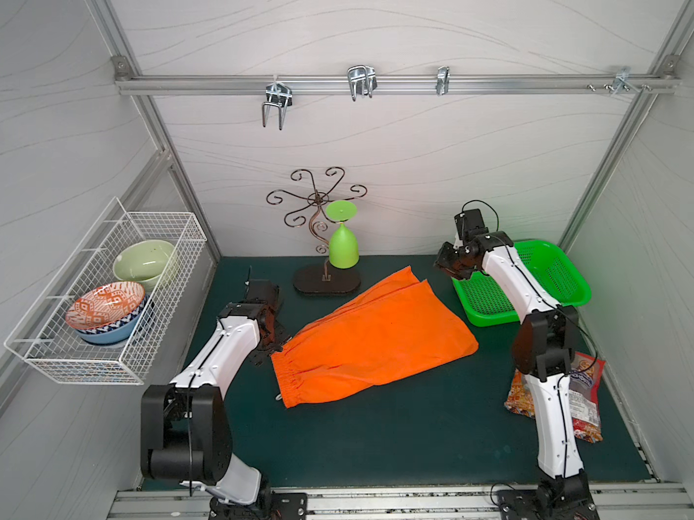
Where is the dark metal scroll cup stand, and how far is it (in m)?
(327, 279), 1.150 m
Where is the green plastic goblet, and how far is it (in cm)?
(344, 252), 94.0 cm
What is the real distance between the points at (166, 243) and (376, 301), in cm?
56.9
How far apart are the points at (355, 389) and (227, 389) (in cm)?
42.0
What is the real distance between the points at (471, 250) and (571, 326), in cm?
25.0
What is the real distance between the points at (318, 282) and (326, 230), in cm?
21.0
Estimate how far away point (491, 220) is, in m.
0.835
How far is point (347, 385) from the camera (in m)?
0.904
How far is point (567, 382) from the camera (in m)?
0.651
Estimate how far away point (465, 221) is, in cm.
83.4
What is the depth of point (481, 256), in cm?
75.4
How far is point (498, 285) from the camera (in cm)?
73.0
